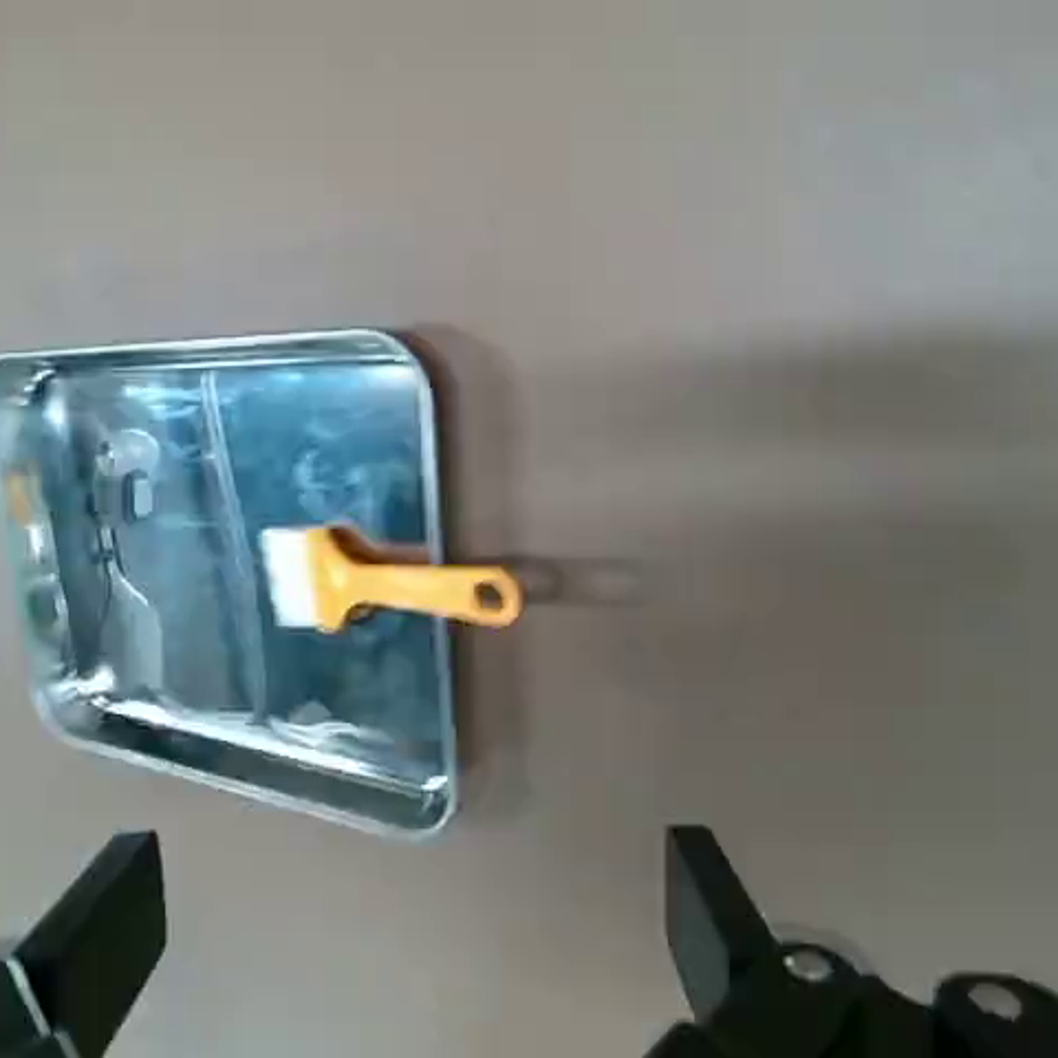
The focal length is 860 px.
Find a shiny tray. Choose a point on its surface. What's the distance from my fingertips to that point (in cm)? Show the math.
Where the fingertips would meet: pixel (421, 831), depth: about 15.6 cm
Shiny tray: pixel (181, 664), depth: about 43.0 cm
Ahead = object depth - fingertip depth = 43.0 - 15.6 = 27.4 cm
Right of the fingertips: about -13.6 cm
Down from the fingertips: about 1.2 cm
Distance = sqrt(ahead^2 + right^2 + down^2) = sqrt(27.4^2 + (-13.6)^2 + 1.2^2) = 30.6 cm
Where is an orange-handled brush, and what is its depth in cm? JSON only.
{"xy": [389, 587], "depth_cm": 32.7}
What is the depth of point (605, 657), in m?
0.314
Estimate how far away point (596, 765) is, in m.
0.326
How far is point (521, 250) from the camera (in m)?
0.293
